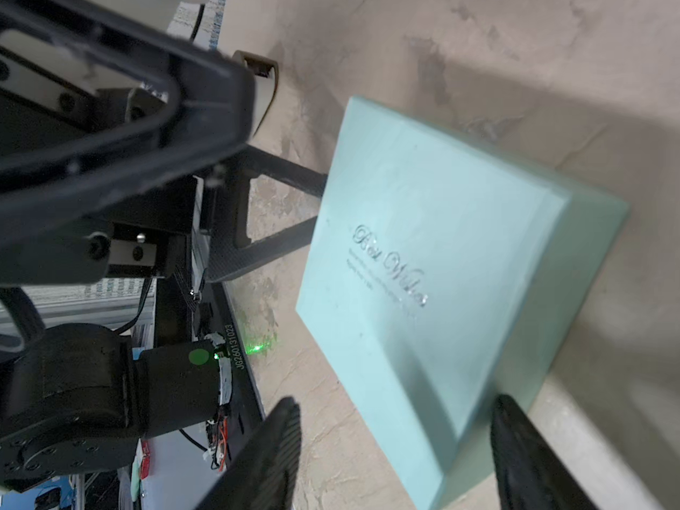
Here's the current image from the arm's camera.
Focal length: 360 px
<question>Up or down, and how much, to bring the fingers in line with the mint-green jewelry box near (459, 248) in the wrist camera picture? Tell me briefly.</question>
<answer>3.4 cm up relative to the gripper axis.</answer>
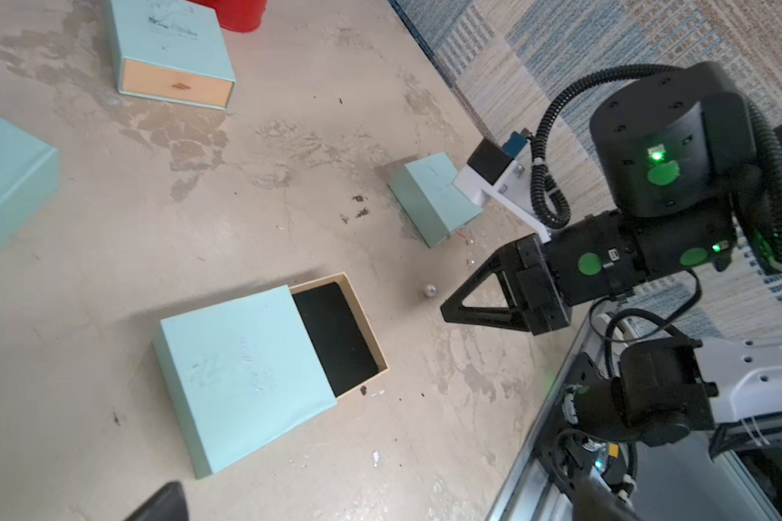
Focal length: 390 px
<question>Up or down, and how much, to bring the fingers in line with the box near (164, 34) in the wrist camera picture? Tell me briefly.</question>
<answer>10.5 cm up relative to the gripper axis.</answer>
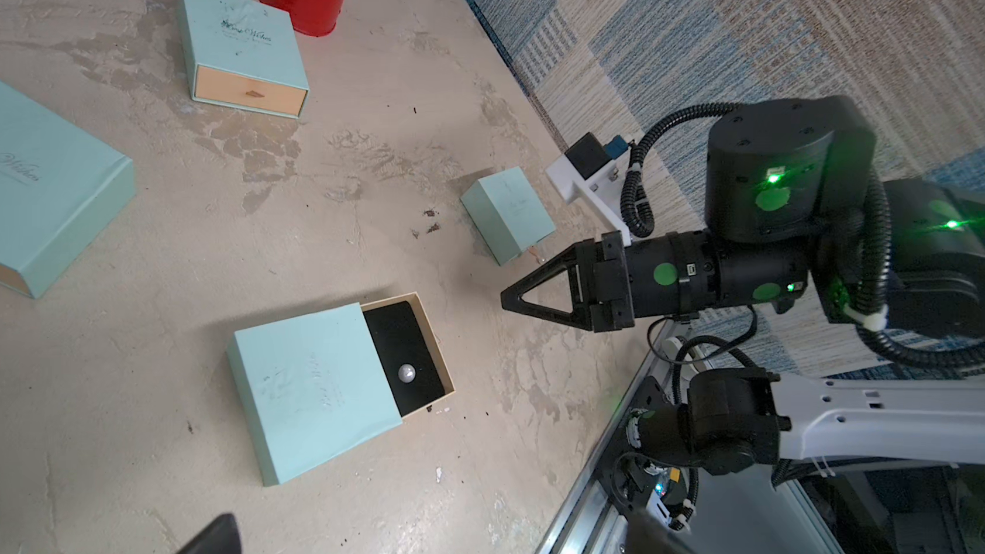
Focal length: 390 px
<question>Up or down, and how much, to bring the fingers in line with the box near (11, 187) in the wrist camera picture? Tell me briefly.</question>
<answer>4.7 cm up relative to the gripper axis.</answer>
